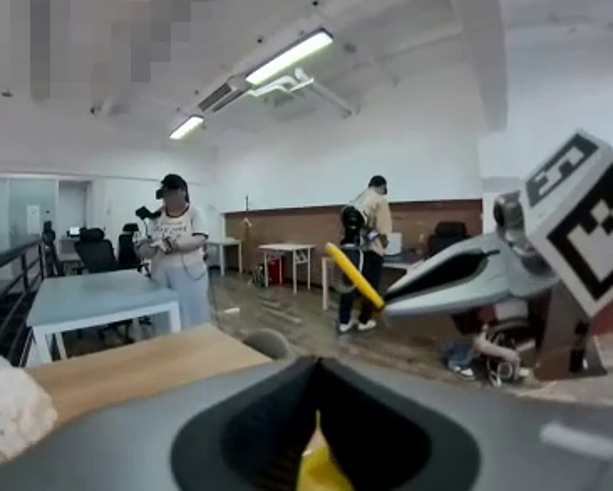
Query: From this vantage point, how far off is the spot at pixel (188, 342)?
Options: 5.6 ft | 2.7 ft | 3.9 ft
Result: 2.7 ft
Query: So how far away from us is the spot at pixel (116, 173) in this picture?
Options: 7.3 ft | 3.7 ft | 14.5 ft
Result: 14.5 ft
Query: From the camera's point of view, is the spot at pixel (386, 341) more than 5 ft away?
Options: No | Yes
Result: Yes
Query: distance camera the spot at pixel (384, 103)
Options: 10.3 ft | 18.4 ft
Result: 10.3 ft
